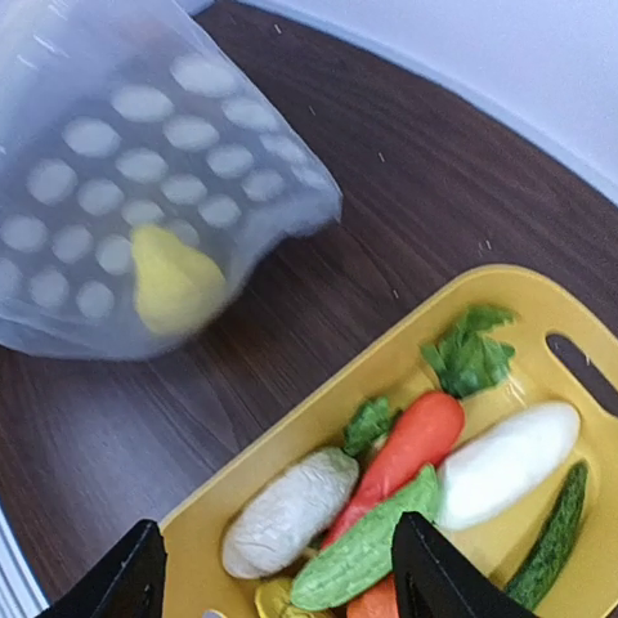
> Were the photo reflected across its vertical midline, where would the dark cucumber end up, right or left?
Left
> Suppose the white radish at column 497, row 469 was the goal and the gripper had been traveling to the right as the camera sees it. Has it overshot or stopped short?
Stopped short
